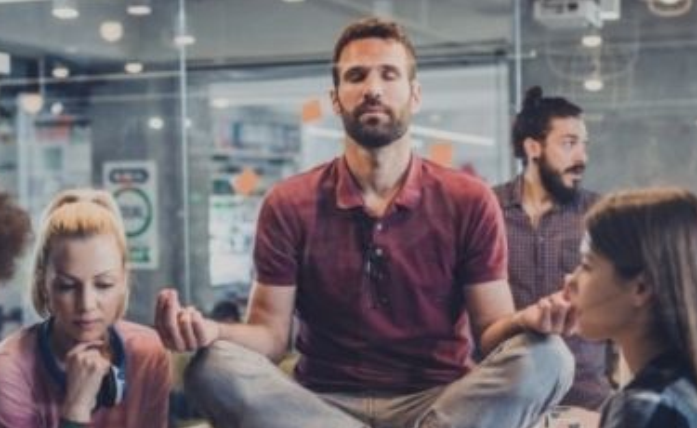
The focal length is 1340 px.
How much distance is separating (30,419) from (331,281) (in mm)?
673

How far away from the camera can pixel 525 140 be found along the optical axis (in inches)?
159

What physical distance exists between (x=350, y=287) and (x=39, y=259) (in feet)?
2.00

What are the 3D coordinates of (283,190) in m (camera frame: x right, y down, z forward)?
(-0.14, -0.05, 2.86)

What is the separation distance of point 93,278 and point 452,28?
7.77 feet

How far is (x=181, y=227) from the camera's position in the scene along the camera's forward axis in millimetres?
4936

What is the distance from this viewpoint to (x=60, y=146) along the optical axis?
375cm

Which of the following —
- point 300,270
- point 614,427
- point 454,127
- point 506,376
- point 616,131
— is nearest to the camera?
point 614,427

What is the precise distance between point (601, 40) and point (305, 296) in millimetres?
2087

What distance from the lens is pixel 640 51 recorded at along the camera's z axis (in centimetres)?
449

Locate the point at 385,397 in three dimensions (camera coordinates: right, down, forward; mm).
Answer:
(72, 355, 2589)

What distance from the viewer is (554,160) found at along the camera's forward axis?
342cm

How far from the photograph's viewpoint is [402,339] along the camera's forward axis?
2.64 meters

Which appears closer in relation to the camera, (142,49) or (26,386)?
(26,386)

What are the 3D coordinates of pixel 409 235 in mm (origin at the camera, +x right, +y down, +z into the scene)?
(122, 43, 2664)

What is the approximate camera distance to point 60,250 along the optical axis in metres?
2.50

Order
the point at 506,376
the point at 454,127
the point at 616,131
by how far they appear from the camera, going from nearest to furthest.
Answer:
the point at 506,376, the point at 616,131, the point at 454,127

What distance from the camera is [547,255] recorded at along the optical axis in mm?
2796

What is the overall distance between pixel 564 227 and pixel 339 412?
2.10 feet

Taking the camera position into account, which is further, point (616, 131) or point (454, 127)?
point (454, 127)

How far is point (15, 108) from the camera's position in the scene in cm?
308

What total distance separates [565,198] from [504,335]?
649mm
